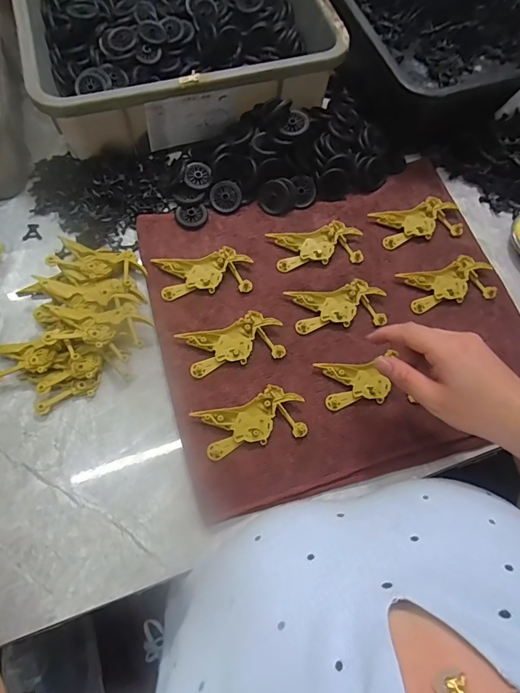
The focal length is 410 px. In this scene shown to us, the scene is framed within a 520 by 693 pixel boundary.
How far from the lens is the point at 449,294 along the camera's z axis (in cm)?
45.3

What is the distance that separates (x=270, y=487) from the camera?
0.38 metres

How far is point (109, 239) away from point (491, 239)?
1.488 feet

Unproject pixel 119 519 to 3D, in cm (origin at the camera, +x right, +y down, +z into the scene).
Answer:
(-12.7, 15.7, 37.1)

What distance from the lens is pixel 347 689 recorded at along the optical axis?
0.612ft

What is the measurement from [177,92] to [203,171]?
0.08 metres

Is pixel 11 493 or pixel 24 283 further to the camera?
pixel 24 283

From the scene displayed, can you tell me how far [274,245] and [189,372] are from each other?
0.18 meters

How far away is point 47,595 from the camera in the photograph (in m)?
0.35

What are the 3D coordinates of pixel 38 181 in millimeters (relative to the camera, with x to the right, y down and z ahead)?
(-267, -199, 492)

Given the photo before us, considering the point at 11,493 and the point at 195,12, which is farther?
the point at 195,12

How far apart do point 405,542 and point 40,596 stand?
0.30m

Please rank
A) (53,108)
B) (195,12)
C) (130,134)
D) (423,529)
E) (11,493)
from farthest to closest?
(195,12) > (130,134) > (53,108) > (11,493) > (423,529)

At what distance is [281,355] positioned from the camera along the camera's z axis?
0.42 m

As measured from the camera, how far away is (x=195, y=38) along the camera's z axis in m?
0.56

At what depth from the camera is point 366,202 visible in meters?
0.50

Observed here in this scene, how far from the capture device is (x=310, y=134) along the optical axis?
48.5 centimetres

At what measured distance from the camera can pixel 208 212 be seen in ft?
1.59

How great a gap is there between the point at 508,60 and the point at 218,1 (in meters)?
0.44

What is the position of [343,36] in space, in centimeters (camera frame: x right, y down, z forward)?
(9.6, -35.7, 46.9)

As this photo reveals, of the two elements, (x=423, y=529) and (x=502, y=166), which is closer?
(x=423, y=529)

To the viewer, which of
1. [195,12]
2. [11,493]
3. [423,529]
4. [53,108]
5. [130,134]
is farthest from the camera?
[195,12]

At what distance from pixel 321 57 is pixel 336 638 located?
1.797 feet
